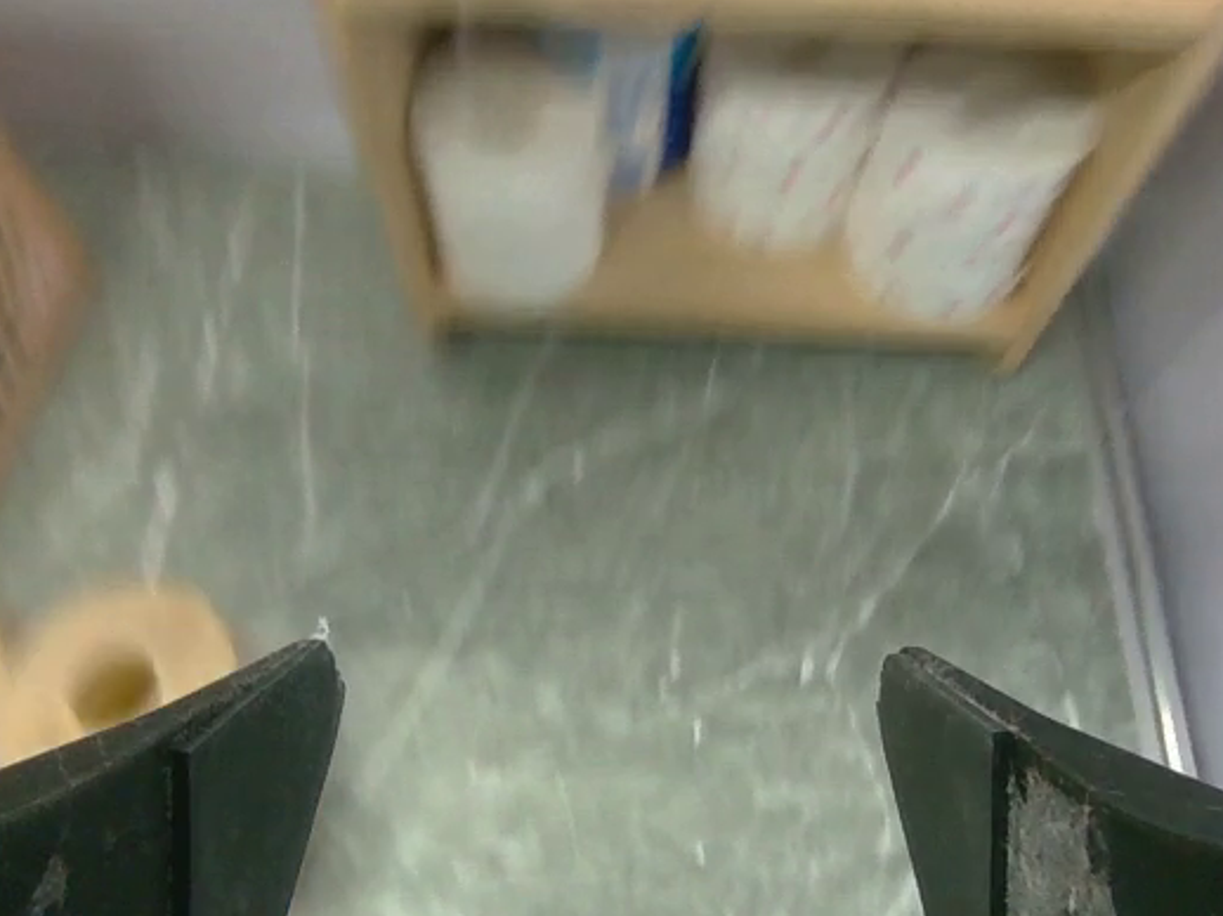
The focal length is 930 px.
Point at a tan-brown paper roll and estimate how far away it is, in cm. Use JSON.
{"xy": [119, 652], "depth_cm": 43.6}
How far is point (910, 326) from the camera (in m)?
0.588
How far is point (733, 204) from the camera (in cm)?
57.6
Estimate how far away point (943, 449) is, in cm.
61.7
